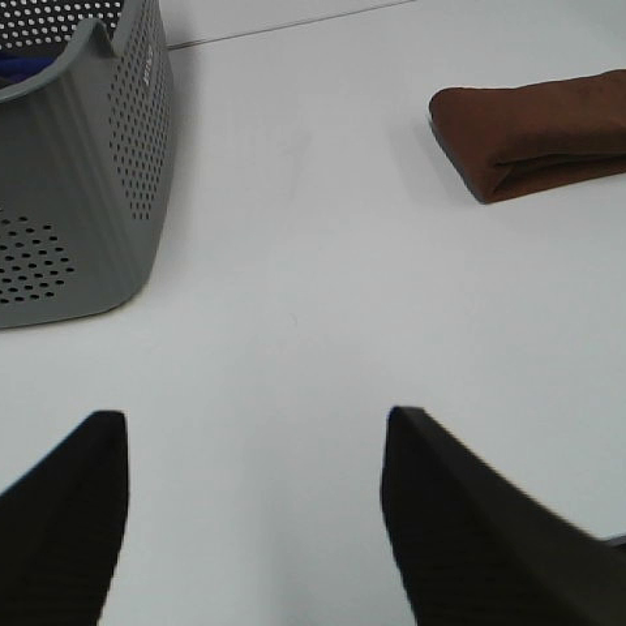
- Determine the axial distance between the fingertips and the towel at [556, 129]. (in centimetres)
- 37.7 cm.
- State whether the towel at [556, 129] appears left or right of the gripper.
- Right.
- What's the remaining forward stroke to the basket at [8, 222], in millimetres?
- 272 mm.
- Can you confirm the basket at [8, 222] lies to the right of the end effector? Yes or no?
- No.
